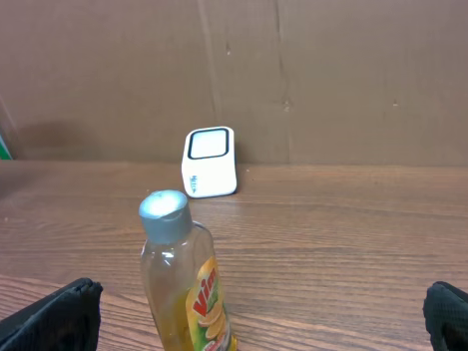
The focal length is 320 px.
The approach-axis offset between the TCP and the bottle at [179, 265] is 9.7 centimetres.
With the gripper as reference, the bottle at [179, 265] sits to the left.
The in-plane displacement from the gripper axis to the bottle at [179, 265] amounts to 6.1 centimetres left and 6.9 centimetres down.
